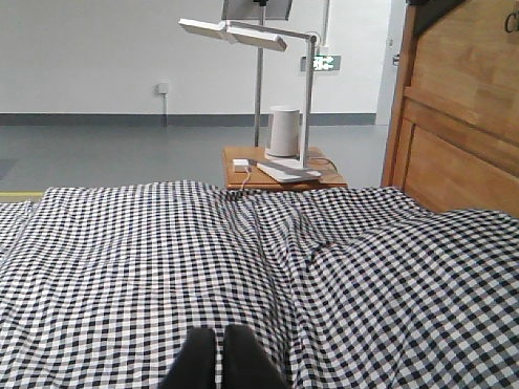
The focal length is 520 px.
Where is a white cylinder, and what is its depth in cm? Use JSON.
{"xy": [283, 130], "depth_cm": 186.7}
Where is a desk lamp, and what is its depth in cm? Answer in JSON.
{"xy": [244, 36], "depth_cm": 139.4}
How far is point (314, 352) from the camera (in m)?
0.812
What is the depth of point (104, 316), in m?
0.813
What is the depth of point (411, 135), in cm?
141.8
